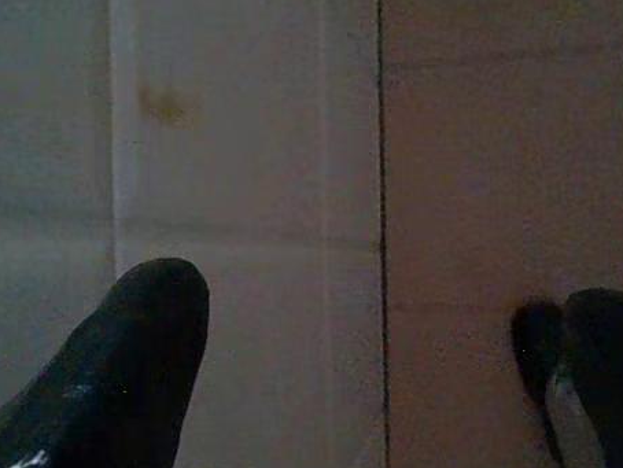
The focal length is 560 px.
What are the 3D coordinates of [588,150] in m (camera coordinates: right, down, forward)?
(0.306, -0.093, 0.603)

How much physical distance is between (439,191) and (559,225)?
0.14 meters

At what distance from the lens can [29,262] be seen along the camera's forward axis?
174 millimetres

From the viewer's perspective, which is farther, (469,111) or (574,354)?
(469,111)

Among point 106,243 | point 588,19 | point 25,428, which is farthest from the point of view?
point 588,19

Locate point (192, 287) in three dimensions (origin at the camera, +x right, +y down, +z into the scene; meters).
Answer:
(-0.020, 0.009, 0.098)

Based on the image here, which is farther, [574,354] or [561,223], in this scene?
[561,223]

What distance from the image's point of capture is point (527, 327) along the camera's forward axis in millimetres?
624

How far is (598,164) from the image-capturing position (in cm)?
60.0

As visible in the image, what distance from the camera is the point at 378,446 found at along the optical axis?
64.6cm

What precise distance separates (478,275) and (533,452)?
0.710 ft

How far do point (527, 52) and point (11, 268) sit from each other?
1.966 feet

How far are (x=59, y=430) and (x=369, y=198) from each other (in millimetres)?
580

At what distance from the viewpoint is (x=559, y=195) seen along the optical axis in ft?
2.00

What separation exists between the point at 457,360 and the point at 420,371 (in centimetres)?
4.6

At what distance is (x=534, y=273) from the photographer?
621 millimetres

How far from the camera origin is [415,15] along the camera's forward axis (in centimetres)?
65.4

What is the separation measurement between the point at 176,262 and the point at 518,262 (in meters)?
0.59

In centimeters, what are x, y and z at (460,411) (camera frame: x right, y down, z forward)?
(17.6, 21.0, 64.4)

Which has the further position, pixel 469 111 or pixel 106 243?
pixel 469 111

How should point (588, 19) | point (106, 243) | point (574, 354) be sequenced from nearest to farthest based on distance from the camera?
point (574, 354), point (106, 243), point (588, 19)

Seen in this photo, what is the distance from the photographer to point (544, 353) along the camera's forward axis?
24.29 inches

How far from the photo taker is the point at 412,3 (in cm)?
65.4
